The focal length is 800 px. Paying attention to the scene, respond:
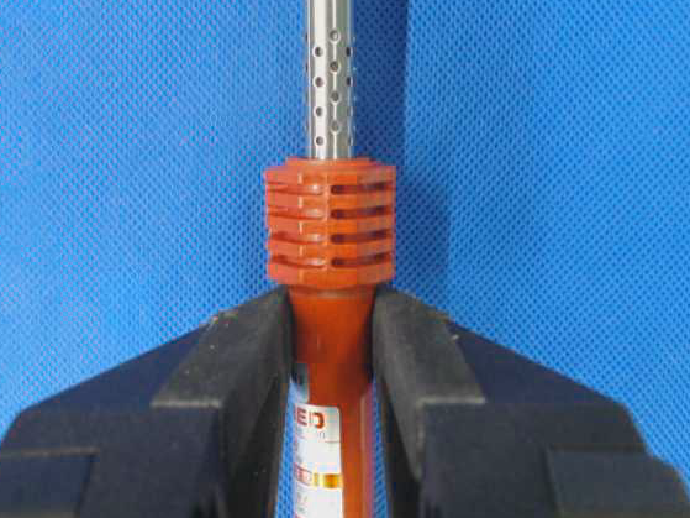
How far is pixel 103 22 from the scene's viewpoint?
150 millimetres

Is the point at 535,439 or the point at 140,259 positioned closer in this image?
the point at 535,439

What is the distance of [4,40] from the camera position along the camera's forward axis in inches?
5.94

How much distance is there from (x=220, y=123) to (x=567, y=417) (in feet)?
0.306

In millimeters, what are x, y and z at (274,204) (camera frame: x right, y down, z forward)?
(-13, -10, 150)

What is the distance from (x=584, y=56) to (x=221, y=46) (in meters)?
0.067

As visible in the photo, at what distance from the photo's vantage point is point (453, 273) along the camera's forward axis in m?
0.155

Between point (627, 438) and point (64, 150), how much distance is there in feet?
0.382

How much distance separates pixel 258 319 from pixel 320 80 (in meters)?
0.048

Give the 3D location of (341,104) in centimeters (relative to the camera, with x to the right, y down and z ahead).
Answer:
(-0.1, -2.9, 14.9)

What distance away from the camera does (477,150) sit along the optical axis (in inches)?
6.00

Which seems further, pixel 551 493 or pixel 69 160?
pixel 69 160

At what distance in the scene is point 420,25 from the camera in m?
0.150

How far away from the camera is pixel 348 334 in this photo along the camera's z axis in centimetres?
15.0

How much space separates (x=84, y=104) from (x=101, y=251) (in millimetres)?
28

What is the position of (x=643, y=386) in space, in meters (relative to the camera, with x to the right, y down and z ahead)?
(0.059, 0.025, 0.158)

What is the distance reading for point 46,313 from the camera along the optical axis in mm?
158

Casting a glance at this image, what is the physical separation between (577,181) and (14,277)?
11.1cm

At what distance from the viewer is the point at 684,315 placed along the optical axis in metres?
0.156

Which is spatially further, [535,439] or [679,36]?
[679,36]

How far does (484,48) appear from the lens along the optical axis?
15.0 cm
